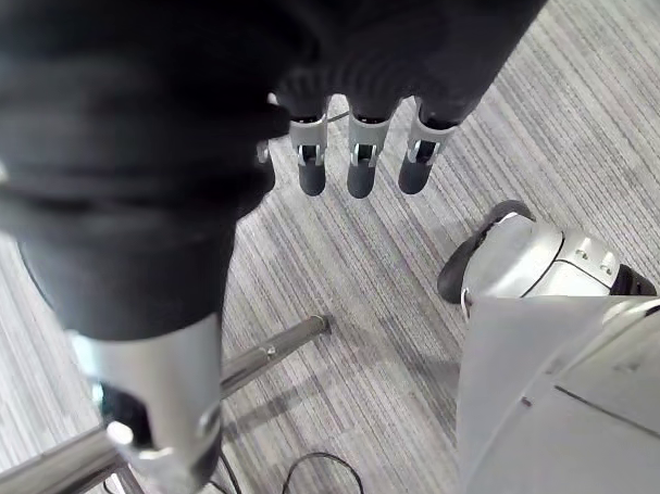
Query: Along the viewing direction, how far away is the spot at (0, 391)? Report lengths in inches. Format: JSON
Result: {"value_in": 32.6}
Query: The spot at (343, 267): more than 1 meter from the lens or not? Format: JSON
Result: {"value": false}
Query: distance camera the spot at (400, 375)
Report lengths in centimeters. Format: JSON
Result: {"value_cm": 58.4}
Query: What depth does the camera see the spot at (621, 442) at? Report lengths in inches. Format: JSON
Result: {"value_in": 4.6}
